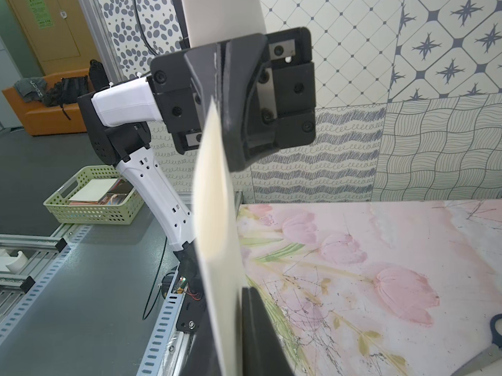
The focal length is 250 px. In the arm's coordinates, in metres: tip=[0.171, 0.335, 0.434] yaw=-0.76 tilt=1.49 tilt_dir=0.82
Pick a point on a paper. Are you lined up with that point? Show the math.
Paper: pixel (231, 281)
Where the gripper would land if lowered vertically: (233, 302)
Error right in the picture ≈ 0.001 m
Error up in the picture ≈ -0.004 m
Picture right, in the arm's axes = (cos(yaw), sin(yaw)) = (cos(-0.76), sin(-0.76)) = (0.725, -0.689)
Picture up, in the arm's axes = (-sin(yaw), cos(yaw)) = (0.689, 0.725)
Move = error right · picture right + error up · picture up = 0.001 · (0.725, -0.689) + (-0.004) · (0.689, 0.725) = (-0.002, -0.004) m
New position = tip + move = (0.171, 0.335) + (-0.002, -0.004) = (0.169, 0.331) m
Length of the move = √((-0.002)² + (-0.004)²) = 0.004 m
Lined up (within 0.02 m)? 0.004 < 0.02, so yes
